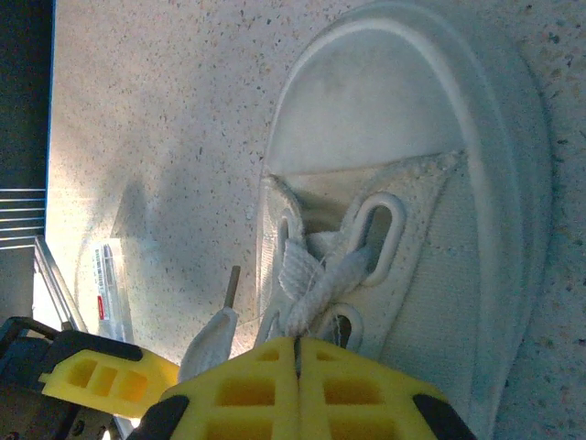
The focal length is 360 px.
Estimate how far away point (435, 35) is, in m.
0.09
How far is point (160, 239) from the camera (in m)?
0.29
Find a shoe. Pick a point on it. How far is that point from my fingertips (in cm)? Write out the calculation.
Where the fingertips would meet: at (299, 357), depth: about 9.3 cm
Shoe: at (406, 208), depth: about 8.7 cm
Ahead = object depth - fingertip depth = 8.7 - 9.3 = -0.6 cm
Right of the fingertips: about 2.6 cm
Down from the fingertips: about -3.8 cm
Total distance = sqrt(ahead^2 + right^2 + down^2) = sqrt((-0.6)^2 + 2.6^2 + (-3.8)^2) = 4.6 cm
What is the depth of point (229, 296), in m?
0.22
